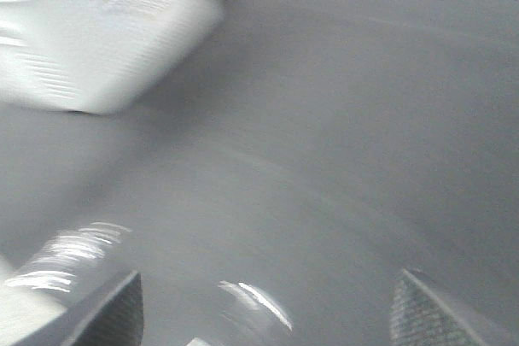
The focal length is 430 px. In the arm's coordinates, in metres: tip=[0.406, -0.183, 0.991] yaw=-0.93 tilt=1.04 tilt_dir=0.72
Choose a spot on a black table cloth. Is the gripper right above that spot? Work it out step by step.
Black table cloth: at (335, 155)
Where the gripper would land: below the picture
Error right in the picture: about 0.052 m
Error up in the picture: about 0.278 m
Picture right, in the arm's axes = (cos(yaw), sin(yaw)) = (cos(-0.93), sin(-0.93)) = (0.598, -0.802)
Picture up, in the arm's axes = (-sin(yaw), cos(yaw)) = (0.802, 0.598)
Move = error right * picture right + error up * picture up = 0.052 * (0.598, -0.802) + 0.278 * (0.802, 0.598) = (0.254, 0.125) m
Target = tip + move = (0.406, -0.183) + (0.254, 0.125) = (0.660, -0.058) m
Length of the move = sqrt(0.254^2 + 0.125^2) = 0.283 m
Lined up (within 0.02 m)? 0.283 >= 0.02, so no
